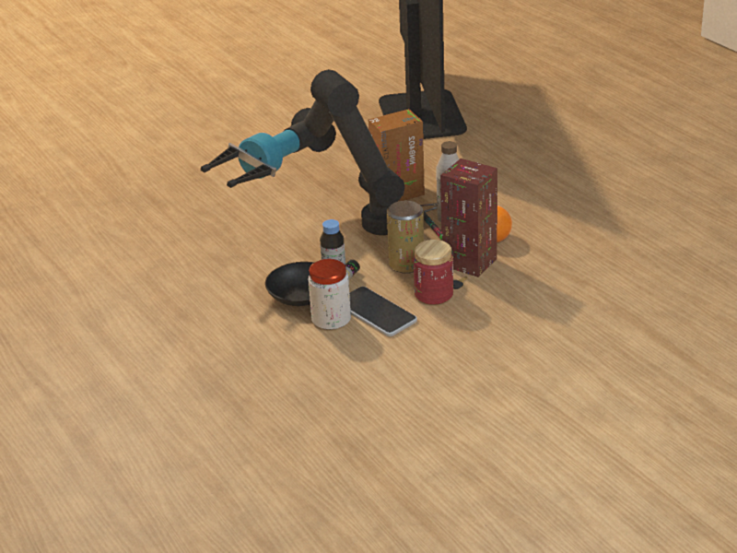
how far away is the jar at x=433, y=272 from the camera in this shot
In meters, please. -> 2.4 m
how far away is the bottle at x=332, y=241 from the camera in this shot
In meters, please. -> 2.5 m
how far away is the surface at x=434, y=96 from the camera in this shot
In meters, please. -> 2.8 m
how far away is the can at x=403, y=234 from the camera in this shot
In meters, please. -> 2.4 m
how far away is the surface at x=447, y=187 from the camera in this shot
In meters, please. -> 2.4 m
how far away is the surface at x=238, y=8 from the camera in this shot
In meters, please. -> 3.6 m
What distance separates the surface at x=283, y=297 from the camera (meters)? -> 2.4 m
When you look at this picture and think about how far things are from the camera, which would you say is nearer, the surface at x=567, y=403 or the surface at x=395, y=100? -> the surface at x=567, y=403
